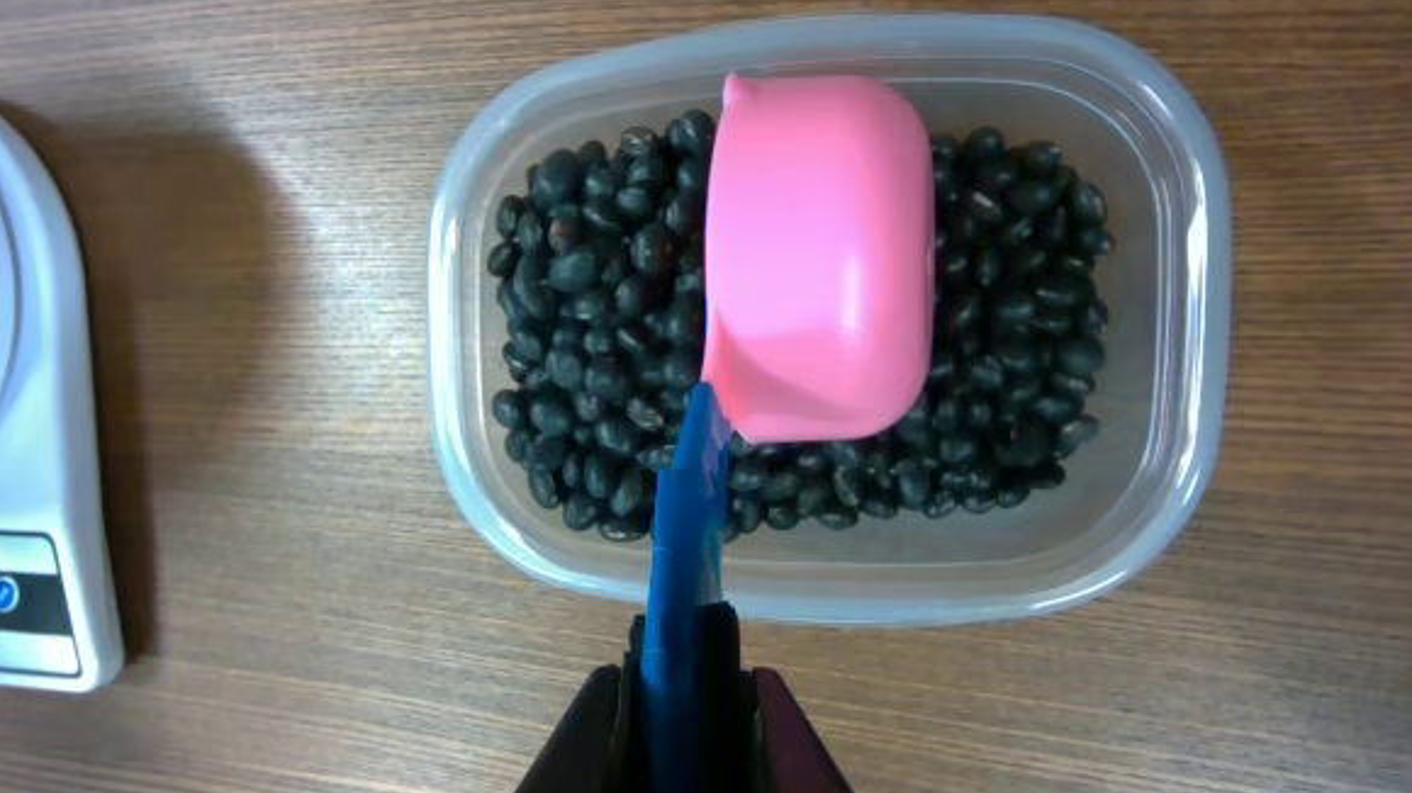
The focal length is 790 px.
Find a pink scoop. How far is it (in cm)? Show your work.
Position in the image: (821, 229)
Endpoints: (819, 79), (819, 439)
Span in the image = 439 - 79 = 360 px
Real span: about 6.6 cm
Depth = focal length * real span / span in the image = 790 * 6.6 / 360 = 14.5 cm
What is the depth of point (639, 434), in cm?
17.9
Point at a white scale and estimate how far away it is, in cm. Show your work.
Position in the image: (20, 619)
Endpoints: (21, 137), (21, 684)
Span in the image = 684 - 137 = 547 px
Real span: about 19.6 cm
Depth = focal length * real span / span in the image = 790 * 19.6 / 547 = 28.3 cm
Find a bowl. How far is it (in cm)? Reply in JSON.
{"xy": [1031, 76], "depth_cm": 14.9}
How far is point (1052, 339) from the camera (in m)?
0.180
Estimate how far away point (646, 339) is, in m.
0.176
